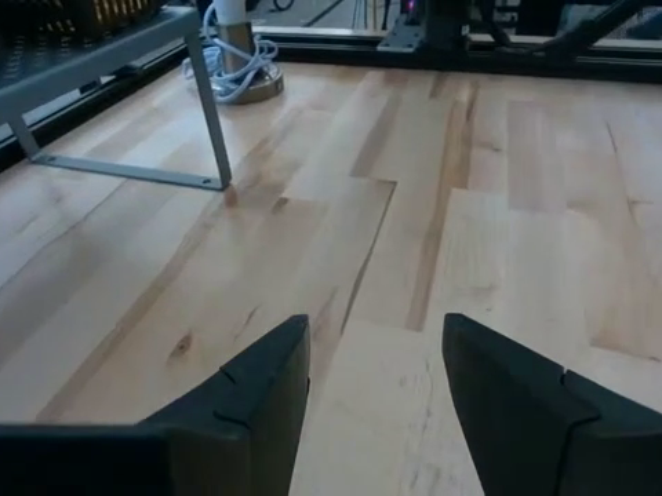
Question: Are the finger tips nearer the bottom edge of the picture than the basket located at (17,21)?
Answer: yes

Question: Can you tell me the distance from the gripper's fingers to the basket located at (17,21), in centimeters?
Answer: 24.7 centimeters

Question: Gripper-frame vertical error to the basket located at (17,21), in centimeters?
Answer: up by 8.9 centimeters

